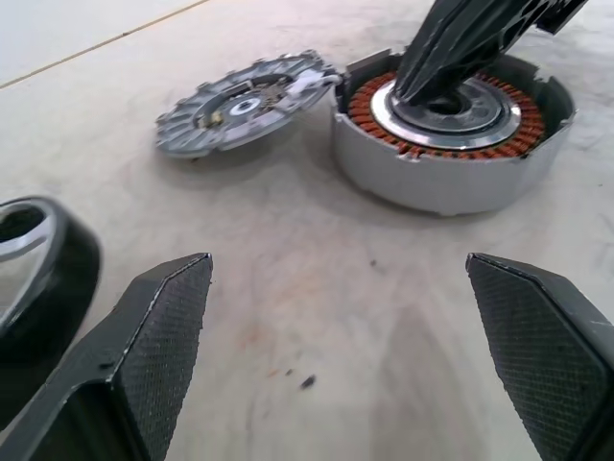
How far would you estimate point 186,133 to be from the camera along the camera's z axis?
16.8cm

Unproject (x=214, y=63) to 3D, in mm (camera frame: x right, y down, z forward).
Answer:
(-58, -105, 234)

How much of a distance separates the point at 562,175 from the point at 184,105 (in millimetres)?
176

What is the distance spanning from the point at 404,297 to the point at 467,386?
31 millimetres

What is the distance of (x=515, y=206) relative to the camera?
143 mm

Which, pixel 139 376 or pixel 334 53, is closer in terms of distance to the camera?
pixel 139 376

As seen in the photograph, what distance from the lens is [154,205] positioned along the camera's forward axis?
15.6cm

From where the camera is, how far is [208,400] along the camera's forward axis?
0.331ft

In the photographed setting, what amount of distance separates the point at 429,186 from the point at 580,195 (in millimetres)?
67

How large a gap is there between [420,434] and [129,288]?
3.02 inches

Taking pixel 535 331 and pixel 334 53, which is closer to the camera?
pixel 535 331

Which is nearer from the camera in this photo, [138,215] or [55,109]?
[138,215]

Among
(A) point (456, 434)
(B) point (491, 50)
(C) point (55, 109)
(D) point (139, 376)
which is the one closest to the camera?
(D) point (139, 376)

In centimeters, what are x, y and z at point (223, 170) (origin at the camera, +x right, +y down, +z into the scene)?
(-3.7, -2.8, 16.8)

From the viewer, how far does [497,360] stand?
0.086 m

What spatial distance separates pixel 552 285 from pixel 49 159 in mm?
208

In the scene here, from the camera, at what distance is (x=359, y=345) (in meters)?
0.110

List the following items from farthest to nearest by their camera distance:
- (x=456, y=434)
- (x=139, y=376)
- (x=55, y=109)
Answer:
1. (x=55, y=109)
2. (x=456, y=434)
3. (x=139, y=376)

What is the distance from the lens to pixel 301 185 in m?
0.158

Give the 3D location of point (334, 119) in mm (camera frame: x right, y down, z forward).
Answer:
(10, -44, 147)

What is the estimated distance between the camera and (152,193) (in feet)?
0.527

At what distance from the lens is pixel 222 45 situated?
252mm

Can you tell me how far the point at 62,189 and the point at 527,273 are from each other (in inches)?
7.05
